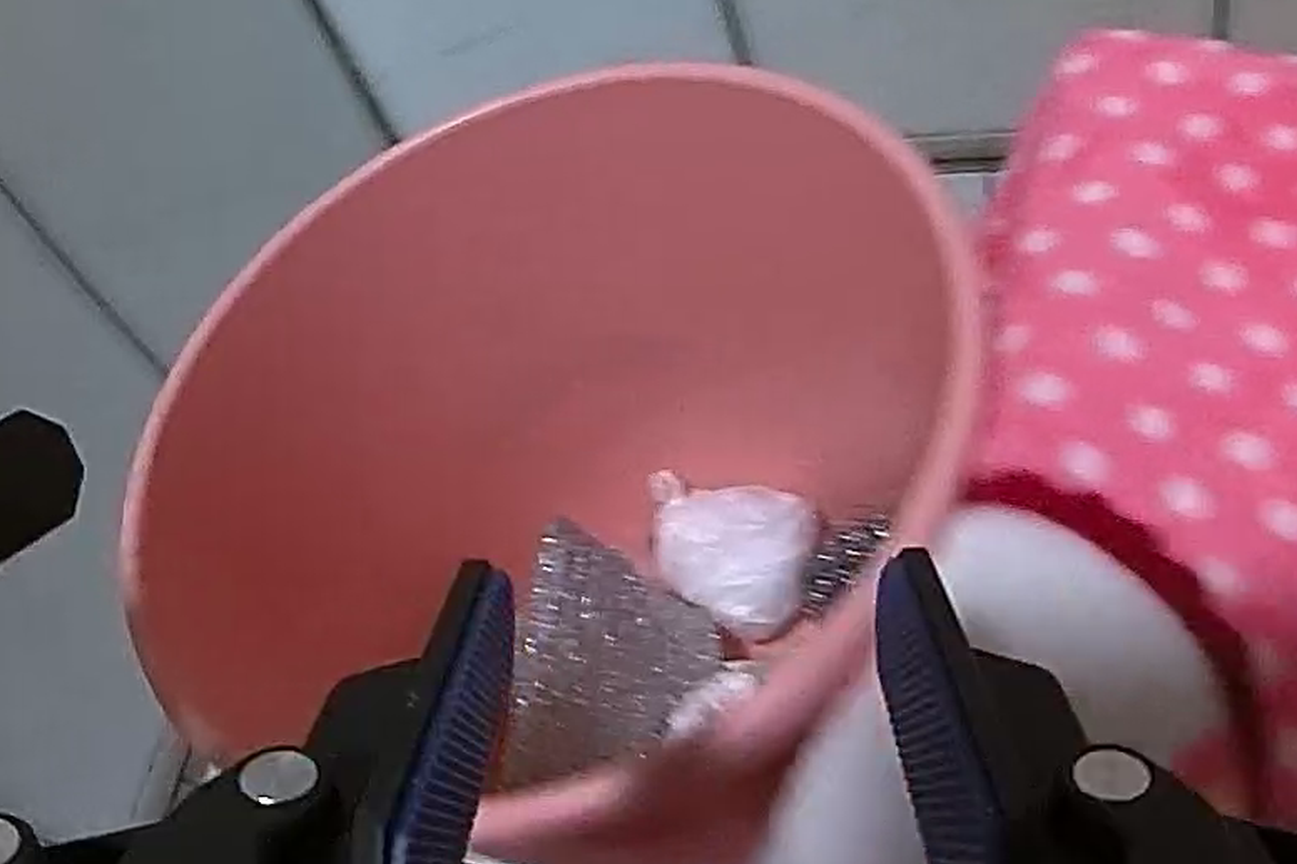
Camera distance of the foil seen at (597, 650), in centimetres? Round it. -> The foil seen at (597, 650) sits about 34 centimetres away.
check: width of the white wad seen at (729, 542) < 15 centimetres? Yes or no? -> yes
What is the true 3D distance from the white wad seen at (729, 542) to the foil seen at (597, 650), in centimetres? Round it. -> I get 8 centimetres.
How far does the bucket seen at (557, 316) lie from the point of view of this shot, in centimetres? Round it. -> Approximately 36 centimetres.
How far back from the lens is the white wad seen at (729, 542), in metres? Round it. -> The depth is 0.40 metres.
